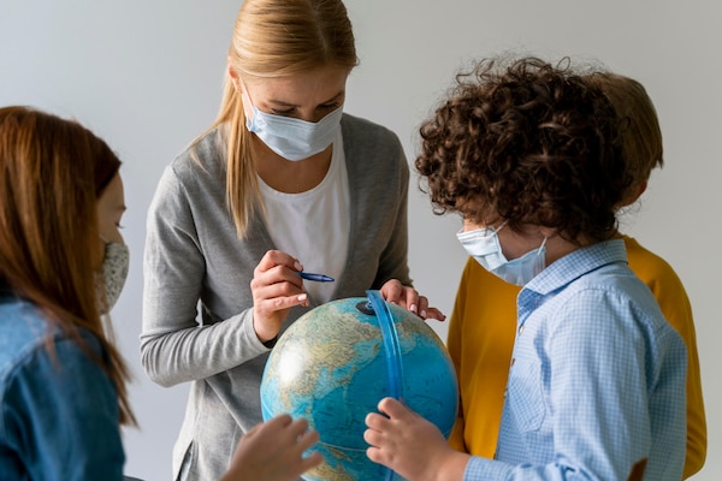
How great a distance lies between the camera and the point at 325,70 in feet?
5.59

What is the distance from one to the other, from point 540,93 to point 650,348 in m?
0.42

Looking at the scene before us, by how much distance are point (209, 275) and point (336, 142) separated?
0.37 m

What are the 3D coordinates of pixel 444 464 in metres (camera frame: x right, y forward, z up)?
(0.12, 1.36, -0.33)

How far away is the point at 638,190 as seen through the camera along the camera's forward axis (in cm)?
168

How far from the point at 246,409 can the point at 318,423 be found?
418 millimetres

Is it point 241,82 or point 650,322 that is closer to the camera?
point 650,322

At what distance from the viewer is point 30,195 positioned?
1.19 m

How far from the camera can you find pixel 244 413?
5.90ft

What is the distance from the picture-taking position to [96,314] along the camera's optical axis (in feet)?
4.06

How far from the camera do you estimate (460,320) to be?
1.81m

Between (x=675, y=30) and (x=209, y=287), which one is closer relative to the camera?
(x=209, y=287)

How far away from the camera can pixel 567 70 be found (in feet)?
5.04

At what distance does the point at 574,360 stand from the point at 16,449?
0.73 m

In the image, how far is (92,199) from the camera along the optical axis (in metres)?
1.25

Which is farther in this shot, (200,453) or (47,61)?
(47,61)

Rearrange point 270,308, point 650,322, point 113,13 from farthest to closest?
1. point 113,13
2. point 270,308
3. point 650,322

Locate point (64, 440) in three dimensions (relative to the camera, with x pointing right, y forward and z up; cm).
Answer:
(-35, 110, -24)

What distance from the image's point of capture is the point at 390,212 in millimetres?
1910

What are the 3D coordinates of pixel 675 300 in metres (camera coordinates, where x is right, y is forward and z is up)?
(0.53, 1.58, -0.10)

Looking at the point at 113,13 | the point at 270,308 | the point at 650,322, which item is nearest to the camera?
the point at 650,322

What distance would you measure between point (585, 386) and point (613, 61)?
2044 mm

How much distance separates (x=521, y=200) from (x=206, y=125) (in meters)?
1.85
